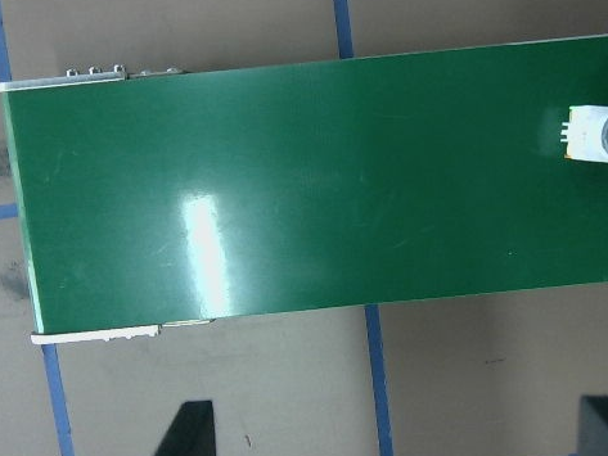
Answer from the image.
The estimated depth of pixel x=315, y=260 from the camera is 37.1 centimeters.
Pixel x=357, y=307 is at a depth of 44.4 centimeters.
For pixel x=31, y=269 versus pixel x=390, y=359, the deeper object is pixel x=390, y=359.
In this image, the depth of pixel x=392, y=375 is roughly 45.0 centimeters.
From the viewpoint of this photo, pixel x=486, y=455 is 45.6 centimeters away.
The camera sees pixel x=577, y=154 at a depth of 34.0 centimeters.
The 3D distance between pixel x=315, y=260 and pixel x=31, y=269 comes to 17.6 centimeters.
A string stretched from pixel x=390, y=359 to pixel x=486, y=455 would measure 10.7 centimeters.
